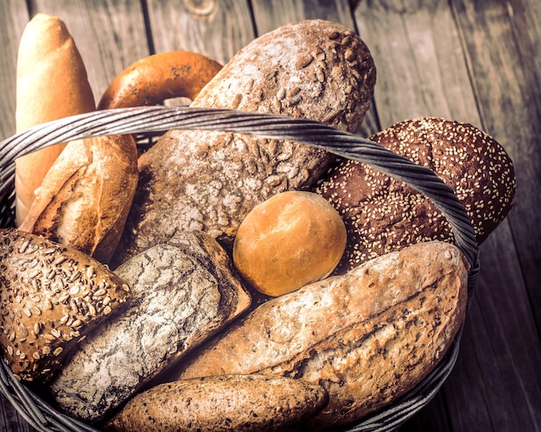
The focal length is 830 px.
<question>Confirm or deny: the bread crust at x=351, y=330 is wider than 20 cm. Yes or no?</question>
<answer>no</answer>
<question>What width must the gripper clear to close on the seeded bread roll at x=250, y=162? Report lengths in cm.</question>
<answer>roughly 11.1 cm</answer>
<question>Range to the bread crust at x=351, y=330? Report lengths in cm.</question>
<answer>roughly 58.8 cm</answer>
<question>Taking depth into account, what's the distance between the seeded bread roll at x=250, y=162 and the bread crust at x=351, y=330? Report lengths in cm.</question>
<answer>roughly 15.8 cm</answer>
